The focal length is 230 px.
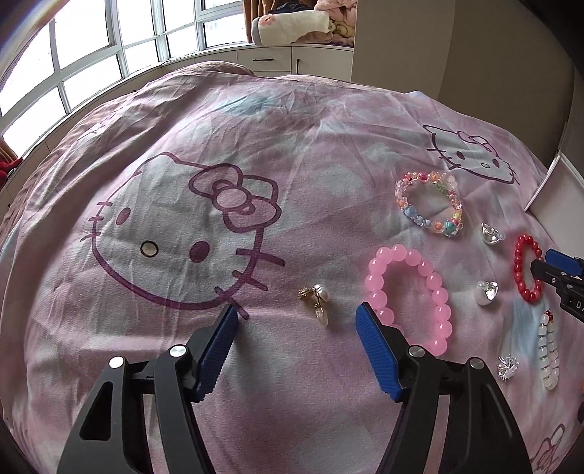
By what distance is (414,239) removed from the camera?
153 millimetres

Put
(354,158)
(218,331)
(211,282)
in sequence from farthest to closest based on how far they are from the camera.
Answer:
(354,158) > (211,282) > (218,331)

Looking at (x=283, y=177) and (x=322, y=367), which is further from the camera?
(x=283, y=177)

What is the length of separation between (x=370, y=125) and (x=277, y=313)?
0.817 feet

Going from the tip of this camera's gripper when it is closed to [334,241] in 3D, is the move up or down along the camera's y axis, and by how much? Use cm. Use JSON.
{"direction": "up", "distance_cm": 4.1}

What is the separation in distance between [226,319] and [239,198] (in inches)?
3.76

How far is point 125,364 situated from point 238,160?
0.572 ft

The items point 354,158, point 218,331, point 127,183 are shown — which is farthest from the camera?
point 354,158

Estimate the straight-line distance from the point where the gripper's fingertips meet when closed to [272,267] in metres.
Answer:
0.028

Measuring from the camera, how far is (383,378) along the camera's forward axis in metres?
0.072

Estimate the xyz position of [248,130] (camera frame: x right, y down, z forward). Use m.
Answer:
(-0.048, -0.128, 0.209)

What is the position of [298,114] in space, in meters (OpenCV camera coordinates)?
(0.006, -0.172, 0.245)

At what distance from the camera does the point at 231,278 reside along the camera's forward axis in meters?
0.128

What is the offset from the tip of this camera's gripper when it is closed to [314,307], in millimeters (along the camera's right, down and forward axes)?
(11, -3, -8)

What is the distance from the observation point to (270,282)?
129 mm

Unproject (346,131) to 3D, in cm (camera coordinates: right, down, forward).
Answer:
(6.1, -14.0, 22.8)

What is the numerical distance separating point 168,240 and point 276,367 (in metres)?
0.106

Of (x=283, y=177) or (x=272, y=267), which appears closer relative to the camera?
(x=272, y=267)

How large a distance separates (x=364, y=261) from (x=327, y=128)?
6.84 inches

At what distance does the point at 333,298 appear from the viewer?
12.6cm

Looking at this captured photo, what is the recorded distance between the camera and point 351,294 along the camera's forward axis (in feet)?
0.420

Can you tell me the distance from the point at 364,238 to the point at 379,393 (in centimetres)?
10.1

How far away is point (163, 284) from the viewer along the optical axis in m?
0.119

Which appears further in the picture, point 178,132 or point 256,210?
point 178,132

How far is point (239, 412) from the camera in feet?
0.284

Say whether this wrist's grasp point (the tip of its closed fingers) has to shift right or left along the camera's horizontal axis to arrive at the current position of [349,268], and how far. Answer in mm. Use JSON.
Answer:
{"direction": "right", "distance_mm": 35}

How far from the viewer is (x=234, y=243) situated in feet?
0.462
